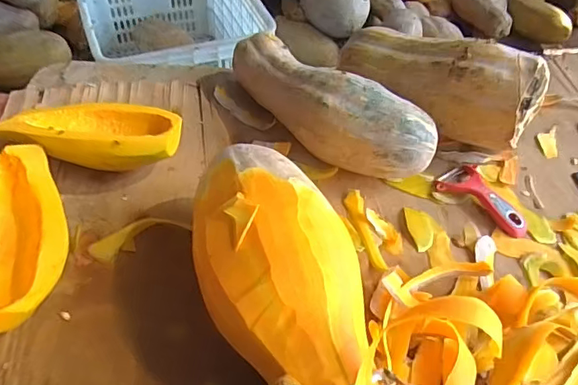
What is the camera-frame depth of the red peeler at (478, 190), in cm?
65.9
